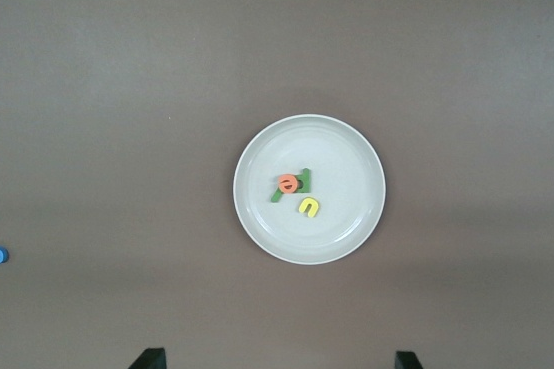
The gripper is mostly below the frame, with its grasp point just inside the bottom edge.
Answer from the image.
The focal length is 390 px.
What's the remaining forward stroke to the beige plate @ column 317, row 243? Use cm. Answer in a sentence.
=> The fingertips would come level with the beige plate after a forward move of 38 centimeters.
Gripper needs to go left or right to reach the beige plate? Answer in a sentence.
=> Relative to my fingers, the beige plate is on my right.
